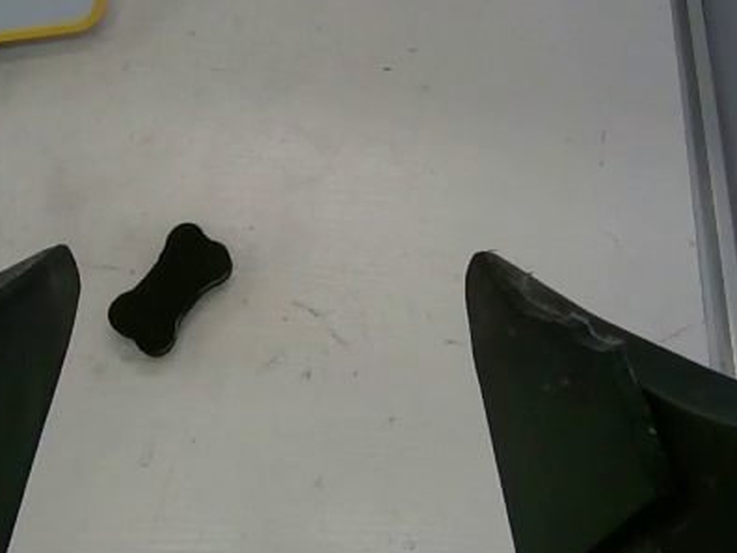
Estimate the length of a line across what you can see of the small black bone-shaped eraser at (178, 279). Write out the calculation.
Actual span: about 6.8 cm
Endpoints: (131, 338), (211, 240)
Span in the image = sqrt((211 - 131)^2 + (338 - 240)^2) = 127 px
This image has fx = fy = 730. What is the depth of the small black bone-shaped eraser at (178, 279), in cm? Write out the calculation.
Depth = focal length * actual span / span in the image = 730 * 6.8 / 127 = 39.1 cm
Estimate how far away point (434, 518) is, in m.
0.385
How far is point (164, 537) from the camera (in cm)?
37.7
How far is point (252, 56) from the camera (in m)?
0.468
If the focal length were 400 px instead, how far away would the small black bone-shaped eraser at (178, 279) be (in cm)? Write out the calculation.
Depth = focal length * actual span / span in the image = 400 * 6.8 / 127 = 21.4 cm
